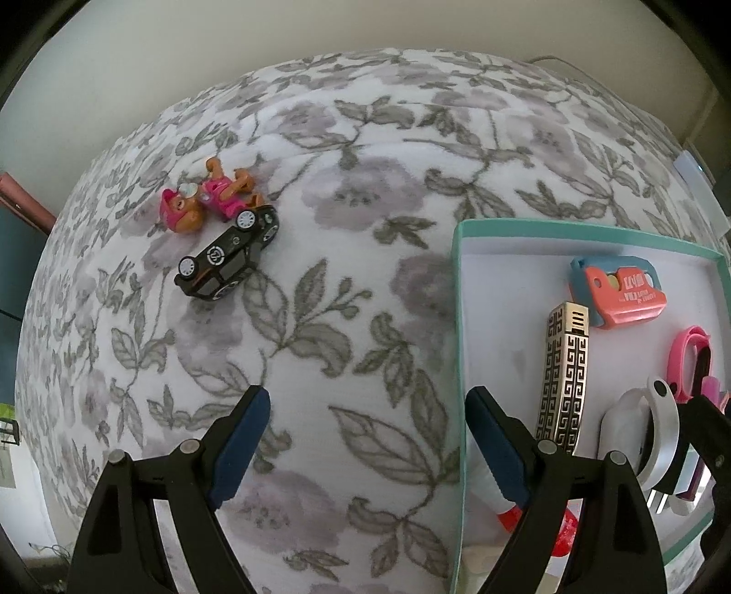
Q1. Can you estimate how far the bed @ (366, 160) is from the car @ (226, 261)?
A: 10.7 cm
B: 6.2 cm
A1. A

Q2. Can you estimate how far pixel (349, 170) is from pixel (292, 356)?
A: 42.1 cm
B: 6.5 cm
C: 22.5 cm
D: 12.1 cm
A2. D

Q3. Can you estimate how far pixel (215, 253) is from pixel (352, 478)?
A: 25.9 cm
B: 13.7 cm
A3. B

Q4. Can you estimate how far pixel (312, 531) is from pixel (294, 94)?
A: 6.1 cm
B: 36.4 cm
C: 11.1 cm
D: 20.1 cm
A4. B

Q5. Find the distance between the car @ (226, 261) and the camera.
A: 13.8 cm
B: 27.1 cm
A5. A

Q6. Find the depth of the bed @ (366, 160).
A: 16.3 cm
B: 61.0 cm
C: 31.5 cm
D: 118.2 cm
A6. A

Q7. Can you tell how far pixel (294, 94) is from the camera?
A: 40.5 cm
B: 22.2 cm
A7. B

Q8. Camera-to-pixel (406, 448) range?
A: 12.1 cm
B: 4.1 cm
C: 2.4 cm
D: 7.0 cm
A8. A

